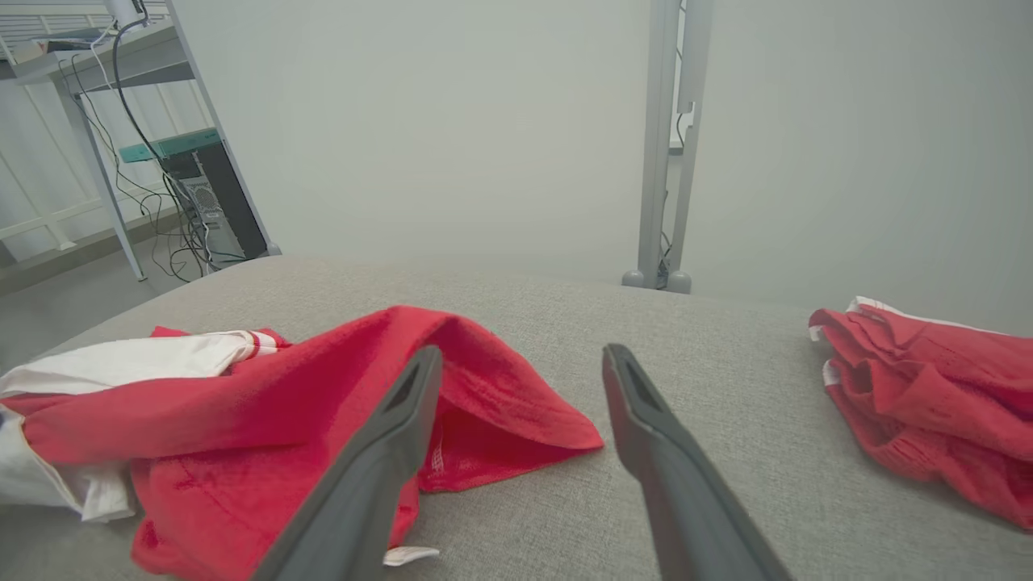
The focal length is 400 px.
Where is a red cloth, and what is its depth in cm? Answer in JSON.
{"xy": [930, 390], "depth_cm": 16.5}
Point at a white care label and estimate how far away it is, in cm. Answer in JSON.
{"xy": [399, 555], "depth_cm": 17.2}
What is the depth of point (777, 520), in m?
0.180
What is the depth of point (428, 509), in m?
0.204
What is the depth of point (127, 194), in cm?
182.8
